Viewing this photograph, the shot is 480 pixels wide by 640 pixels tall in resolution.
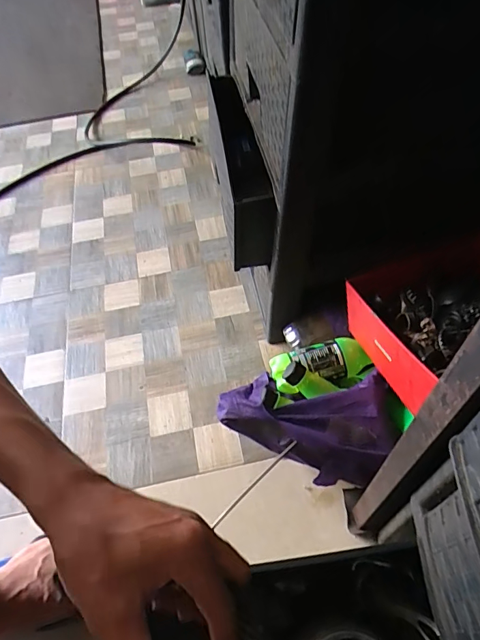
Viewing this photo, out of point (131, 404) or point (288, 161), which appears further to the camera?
point (131, 404)

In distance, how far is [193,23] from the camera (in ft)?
4.193

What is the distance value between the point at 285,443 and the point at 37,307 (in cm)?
55.5

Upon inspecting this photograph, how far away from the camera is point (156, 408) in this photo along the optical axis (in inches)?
26.58

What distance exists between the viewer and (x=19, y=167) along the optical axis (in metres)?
1.064

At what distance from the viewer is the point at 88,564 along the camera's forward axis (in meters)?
0.238

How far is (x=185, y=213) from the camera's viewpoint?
0.929 m

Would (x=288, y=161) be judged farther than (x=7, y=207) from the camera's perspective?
No

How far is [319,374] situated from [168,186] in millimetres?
612

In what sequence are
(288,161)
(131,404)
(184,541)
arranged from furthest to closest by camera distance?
(131,404) → (288,161) → (184,541)

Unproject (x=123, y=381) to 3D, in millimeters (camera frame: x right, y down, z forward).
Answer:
(-190, 101, 703)

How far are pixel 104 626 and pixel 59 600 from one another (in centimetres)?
31.9

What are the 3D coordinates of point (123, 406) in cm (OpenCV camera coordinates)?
(-18.5, 13.6, 68.1)

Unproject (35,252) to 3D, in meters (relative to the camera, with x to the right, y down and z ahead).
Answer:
(-0.424, -0.141, 0.894)

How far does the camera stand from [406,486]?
378 millimetres

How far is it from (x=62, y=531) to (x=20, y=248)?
78.8cm

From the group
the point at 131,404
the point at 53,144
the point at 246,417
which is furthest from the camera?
the point at 53,144

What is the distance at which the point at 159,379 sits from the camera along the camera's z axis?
2.295ft

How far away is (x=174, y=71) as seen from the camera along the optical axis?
1.224m

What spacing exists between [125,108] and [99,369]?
2.523 feet

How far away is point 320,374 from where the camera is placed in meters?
0.572

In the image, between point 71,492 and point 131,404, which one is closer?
point 71,492
